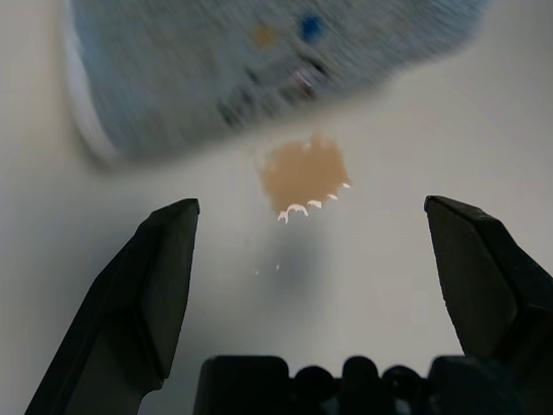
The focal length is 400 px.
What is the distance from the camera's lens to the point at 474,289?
0.090 metres

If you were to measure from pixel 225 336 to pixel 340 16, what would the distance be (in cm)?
17.1

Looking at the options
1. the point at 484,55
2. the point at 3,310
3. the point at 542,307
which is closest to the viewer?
the point at 542,307

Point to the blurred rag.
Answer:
(274,43)

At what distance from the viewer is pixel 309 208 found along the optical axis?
18.3 cm

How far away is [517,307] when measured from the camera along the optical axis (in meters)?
0.073

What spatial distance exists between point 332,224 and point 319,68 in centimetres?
8.1

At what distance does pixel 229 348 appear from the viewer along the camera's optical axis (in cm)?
16.1

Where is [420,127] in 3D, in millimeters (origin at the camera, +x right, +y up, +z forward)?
(75, 42, 206)

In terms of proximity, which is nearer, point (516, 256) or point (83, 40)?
point (516, 256)

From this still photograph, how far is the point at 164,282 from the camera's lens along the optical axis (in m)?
0.092

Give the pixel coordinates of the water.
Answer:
(303,177)

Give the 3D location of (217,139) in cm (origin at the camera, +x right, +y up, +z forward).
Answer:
(-2.7, 3.1, 18.2)

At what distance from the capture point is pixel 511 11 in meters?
0.238

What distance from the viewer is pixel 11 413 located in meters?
0.141

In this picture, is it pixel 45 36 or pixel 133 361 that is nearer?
pixel 133 361

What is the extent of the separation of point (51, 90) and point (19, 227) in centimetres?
6.1

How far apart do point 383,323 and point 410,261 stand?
0.105 feet

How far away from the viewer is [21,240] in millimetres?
156
